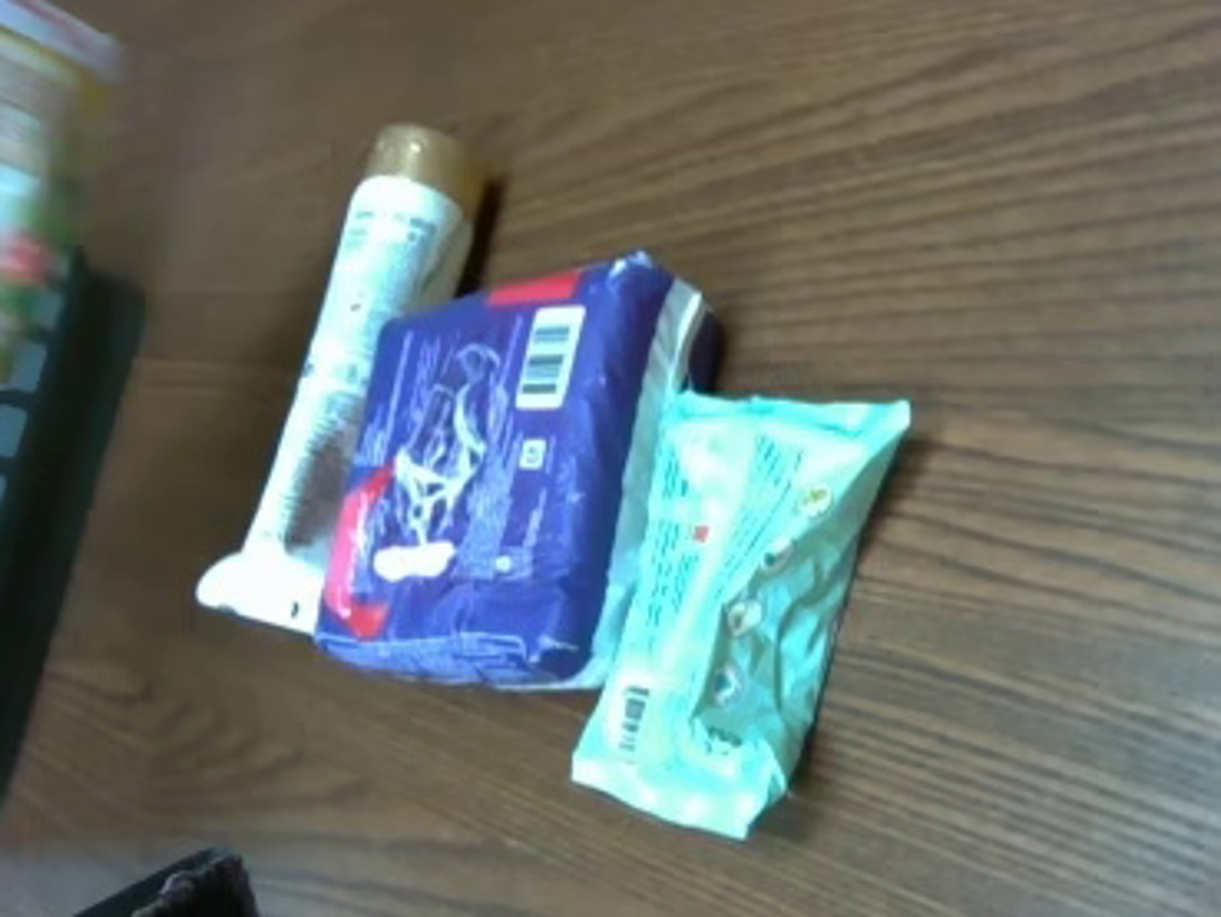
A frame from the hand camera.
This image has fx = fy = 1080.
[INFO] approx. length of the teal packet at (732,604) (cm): 12.4
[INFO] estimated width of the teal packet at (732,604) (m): 0.058
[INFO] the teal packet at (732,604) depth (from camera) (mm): 295
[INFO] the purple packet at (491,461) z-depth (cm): 32.6
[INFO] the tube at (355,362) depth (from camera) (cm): 38.8
